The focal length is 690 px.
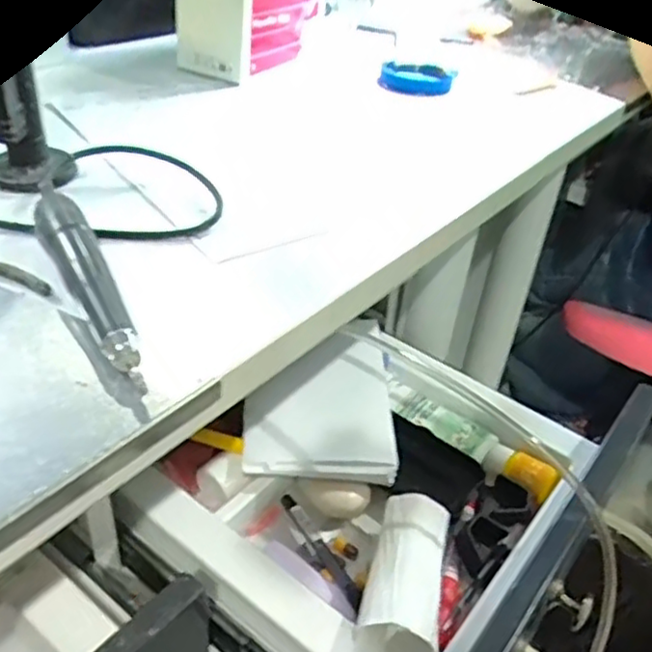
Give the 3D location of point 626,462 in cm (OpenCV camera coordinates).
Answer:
(59.8, 27.2, 137.3)

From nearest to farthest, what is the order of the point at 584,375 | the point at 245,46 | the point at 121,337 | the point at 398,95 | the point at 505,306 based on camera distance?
the point at 121,337, the point at 245,46, the point at 398,95, the point at 505,306, the point at 584,375

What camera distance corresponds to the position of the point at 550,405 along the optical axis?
53.29 inches

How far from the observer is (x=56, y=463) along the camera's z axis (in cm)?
28.4

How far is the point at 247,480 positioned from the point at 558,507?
200mm

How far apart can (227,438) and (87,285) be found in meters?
0.17

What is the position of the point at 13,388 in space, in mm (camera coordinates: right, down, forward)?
(-142, 28, 313)

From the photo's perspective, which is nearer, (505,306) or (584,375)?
(505,306)

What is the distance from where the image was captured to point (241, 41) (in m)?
0.67

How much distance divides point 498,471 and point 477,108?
15.82 inches

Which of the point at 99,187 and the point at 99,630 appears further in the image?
the point at 99,187

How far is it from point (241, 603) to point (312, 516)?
0.09 m

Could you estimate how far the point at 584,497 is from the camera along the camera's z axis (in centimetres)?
40.0

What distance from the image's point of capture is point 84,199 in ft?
1.58

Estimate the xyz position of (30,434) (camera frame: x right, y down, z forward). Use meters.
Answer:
(-0.126, 0.046, 0.293)

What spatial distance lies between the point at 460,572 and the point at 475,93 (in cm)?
51.7

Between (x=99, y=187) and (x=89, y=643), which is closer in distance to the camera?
(x=89, y=643)

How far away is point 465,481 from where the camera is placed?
494mm

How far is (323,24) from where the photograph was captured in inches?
37.69

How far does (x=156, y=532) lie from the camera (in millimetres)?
428

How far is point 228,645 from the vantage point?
392mm

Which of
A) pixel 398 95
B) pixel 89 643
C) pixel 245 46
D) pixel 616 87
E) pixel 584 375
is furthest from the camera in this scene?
pixel 584 375

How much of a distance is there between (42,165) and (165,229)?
11.0 cm
